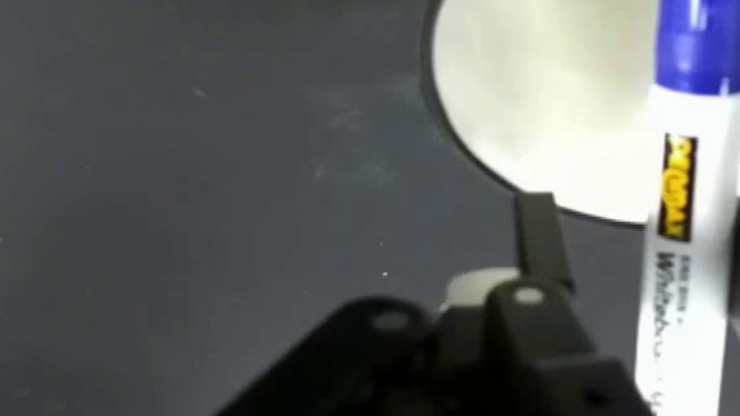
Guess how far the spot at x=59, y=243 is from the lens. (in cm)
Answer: 41.5 cm
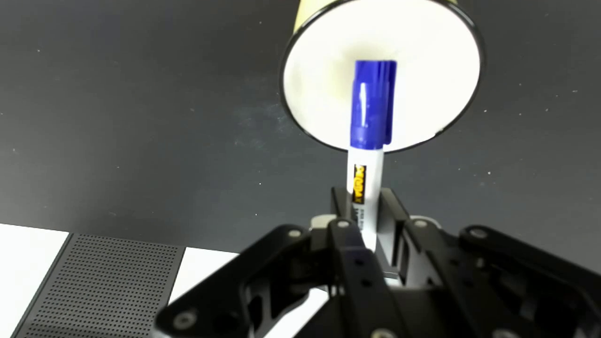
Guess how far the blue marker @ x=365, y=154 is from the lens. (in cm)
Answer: 15.0 cm
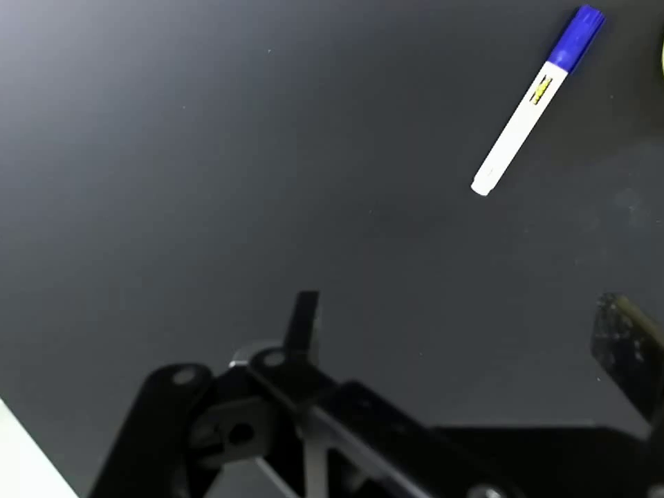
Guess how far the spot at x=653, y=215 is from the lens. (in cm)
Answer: 37.6 cm
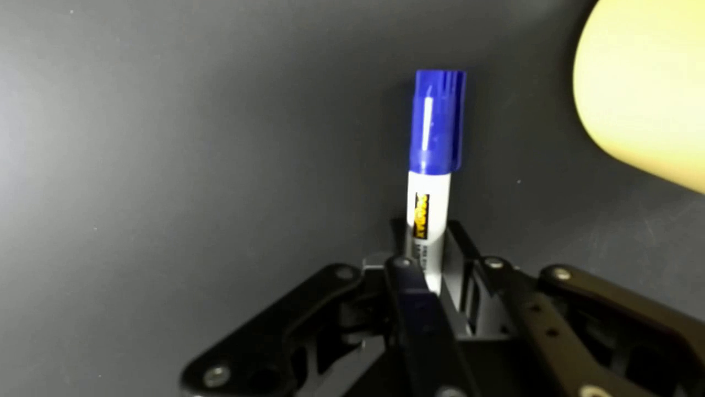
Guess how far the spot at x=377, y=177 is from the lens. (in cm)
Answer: 17.1 cm
